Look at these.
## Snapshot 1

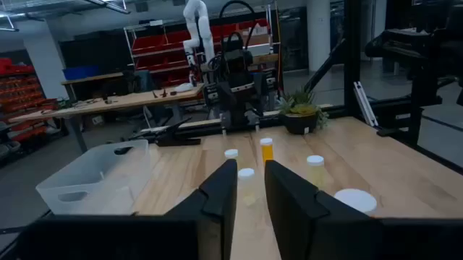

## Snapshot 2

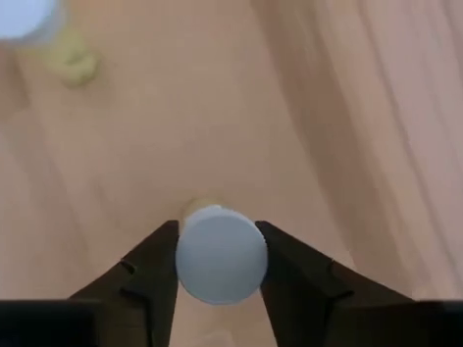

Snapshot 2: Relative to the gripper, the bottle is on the left.
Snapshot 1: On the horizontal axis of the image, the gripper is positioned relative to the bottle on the left.
